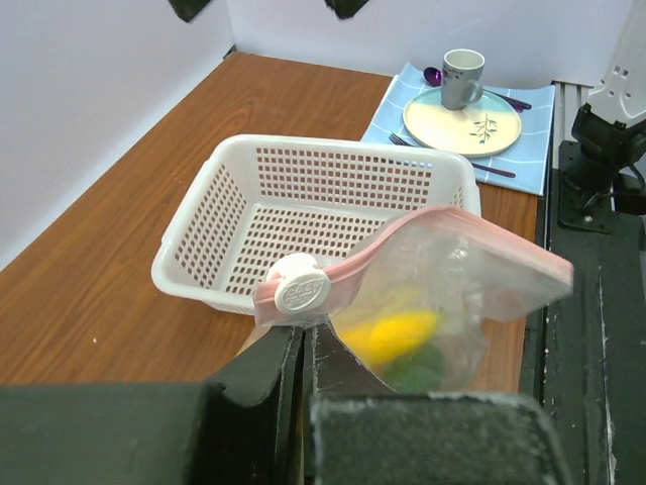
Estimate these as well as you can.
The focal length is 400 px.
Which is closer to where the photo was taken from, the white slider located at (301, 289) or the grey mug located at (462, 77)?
white slider
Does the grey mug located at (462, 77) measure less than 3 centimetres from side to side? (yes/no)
No.
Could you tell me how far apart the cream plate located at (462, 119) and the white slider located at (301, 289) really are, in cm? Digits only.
70.6
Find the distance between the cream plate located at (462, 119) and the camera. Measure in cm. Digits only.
72.0
